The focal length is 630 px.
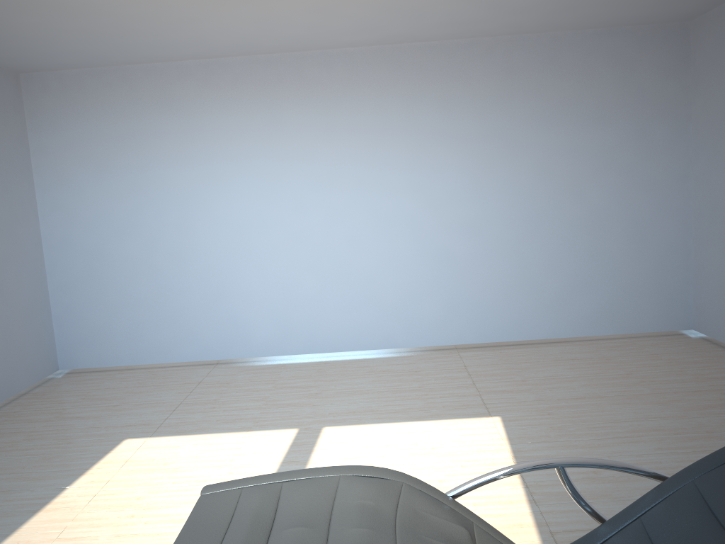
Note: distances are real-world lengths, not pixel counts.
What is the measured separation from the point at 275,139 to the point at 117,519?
3761 millimetres

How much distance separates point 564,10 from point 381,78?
1.70 m

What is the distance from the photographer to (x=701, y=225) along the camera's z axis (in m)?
5.82

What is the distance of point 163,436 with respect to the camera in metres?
4.38

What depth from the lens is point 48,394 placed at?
5.63m

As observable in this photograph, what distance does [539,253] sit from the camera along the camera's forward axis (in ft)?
19.9

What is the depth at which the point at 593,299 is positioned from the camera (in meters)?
6.11

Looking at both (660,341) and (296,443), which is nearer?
(296,443)

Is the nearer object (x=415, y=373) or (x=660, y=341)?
(x=415, y=373)

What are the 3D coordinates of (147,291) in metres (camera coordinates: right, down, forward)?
(-2.12, 0.19, 6.20)

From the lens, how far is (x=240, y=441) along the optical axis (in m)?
4.19

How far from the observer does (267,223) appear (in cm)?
608

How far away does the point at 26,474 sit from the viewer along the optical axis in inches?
154

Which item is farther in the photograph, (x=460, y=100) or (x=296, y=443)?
(x=460, y=100)

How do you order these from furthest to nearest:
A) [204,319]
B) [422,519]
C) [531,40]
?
[204,319]
[531,40]
[422,519]

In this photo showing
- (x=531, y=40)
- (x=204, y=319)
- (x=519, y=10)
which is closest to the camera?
(x=519, y=10)

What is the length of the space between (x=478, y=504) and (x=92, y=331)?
456 centimetres

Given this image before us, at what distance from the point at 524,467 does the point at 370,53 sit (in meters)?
4.68

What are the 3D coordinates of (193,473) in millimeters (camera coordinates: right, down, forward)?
(-1007, 1201, 3744)

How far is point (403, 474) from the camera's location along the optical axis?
202 cm

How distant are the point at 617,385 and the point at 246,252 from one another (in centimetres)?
352

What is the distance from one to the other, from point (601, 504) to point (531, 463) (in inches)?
49.9

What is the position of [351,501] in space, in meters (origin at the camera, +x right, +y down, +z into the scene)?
(-0.03, 0.67, 1.84)
